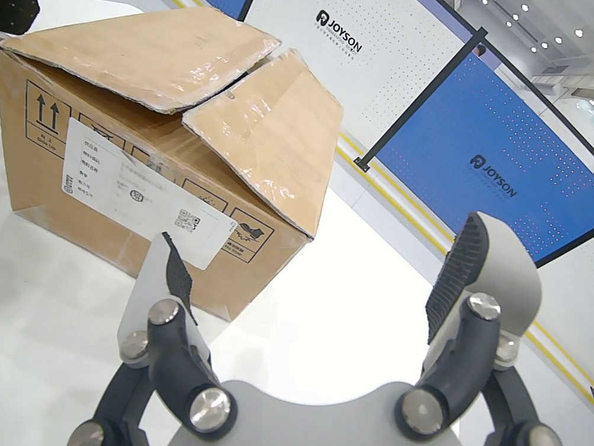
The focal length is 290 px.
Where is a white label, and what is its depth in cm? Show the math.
Position in the image: (206, 229)
Edges: (65, 152), (219, 250)
Span in the image = √((219 - 65)² + (250 - 152)²) = 183 px
True span ≈ 14.3 cm
Depth = focal length · true span / span in the image = 290 · 14.3 / 183 = 22.7 cm
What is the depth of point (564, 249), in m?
2.010
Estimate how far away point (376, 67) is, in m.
2.008
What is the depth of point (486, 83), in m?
1.808
